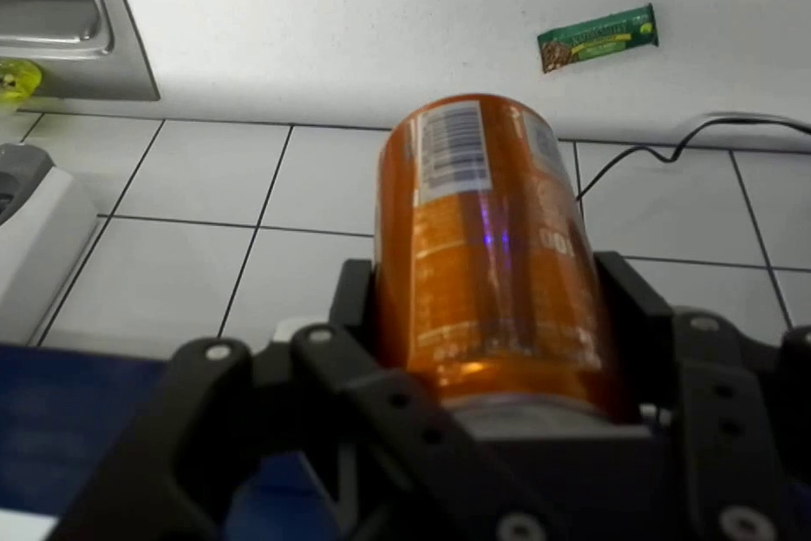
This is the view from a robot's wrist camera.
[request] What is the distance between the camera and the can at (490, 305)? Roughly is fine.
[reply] 13 centimetres, roughly.
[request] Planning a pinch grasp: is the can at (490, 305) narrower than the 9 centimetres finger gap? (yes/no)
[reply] Yes.
